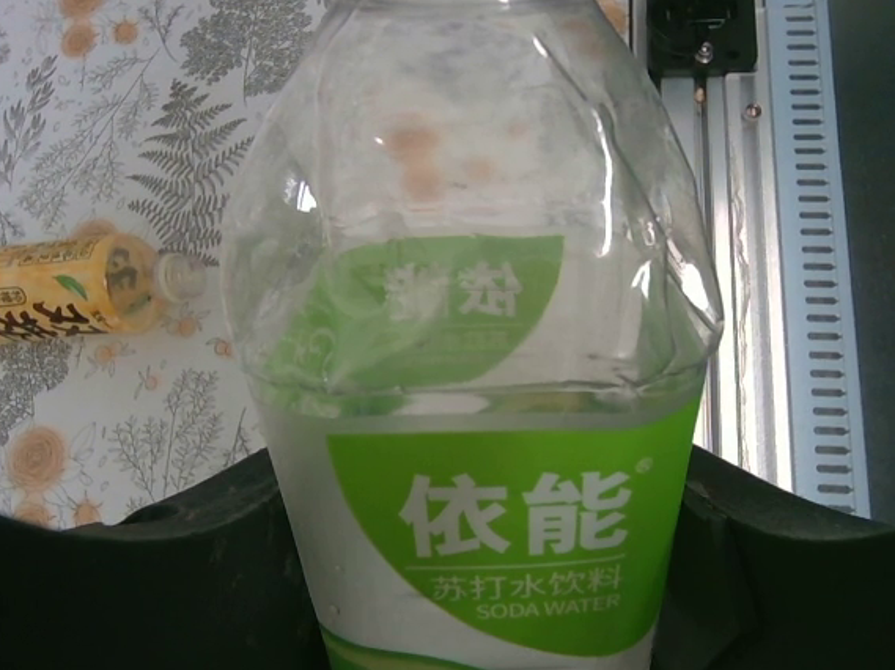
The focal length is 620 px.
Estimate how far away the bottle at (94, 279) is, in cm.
37.2
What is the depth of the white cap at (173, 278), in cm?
40.1
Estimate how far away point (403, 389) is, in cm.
6.5
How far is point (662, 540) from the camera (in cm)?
7.7
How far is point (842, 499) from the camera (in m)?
0.345
